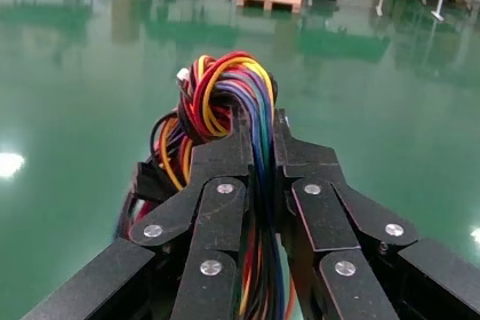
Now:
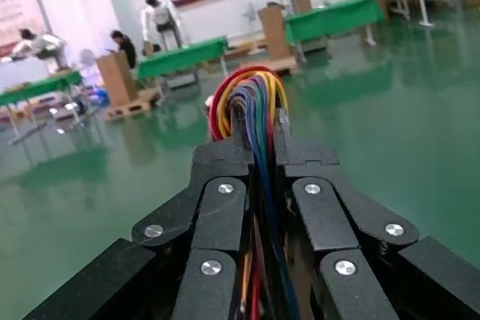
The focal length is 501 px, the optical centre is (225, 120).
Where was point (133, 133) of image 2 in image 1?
[122, 8]
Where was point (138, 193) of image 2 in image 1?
[105, 70]
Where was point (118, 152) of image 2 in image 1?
[103, 21]
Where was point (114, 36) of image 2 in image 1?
out of view
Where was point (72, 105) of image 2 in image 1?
out of view
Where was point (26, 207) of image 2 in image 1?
out of view
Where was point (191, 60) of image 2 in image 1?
out of view
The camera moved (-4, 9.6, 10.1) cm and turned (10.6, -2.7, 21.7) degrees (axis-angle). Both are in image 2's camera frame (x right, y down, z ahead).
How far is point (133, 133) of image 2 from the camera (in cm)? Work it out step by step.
Same point in image 1: (122, 8)
Lens distortion: small
Corrected for the turn = (122, 8) rotated by (-10.6, 2.7, -21.7) degrees = (131, 141)
Parallax in y = 141 - 133 = 8 px, too small to triangulate
Depth by eye ~ 550.2 cm
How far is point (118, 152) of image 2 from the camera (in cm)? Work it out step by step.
Same point in image 1: (103, 21)
Lens distortion: small
Corrected for the turn = (103, 21) rotated by (-10.6, 2.7, -21.7) degrees = (118, 160)
Parallax in y = 160 - 152 = 8 px, too small to triangulate
Depth by eye ~ 490.7 cm
